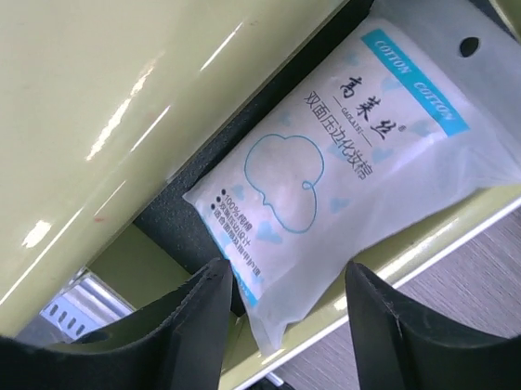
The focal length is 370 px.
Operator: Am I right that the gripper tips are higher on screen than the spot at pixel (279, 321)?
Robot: Yes.
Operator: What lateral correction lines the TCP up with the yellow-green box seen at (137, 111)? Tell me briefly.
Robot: 1.6 inches to the left, more or less.
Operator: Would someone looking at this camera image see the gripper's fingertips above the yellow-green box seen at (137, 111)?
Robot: No.
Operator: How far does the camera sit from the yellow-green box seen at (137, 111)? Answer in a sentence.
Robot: It's 4.1 inches away.
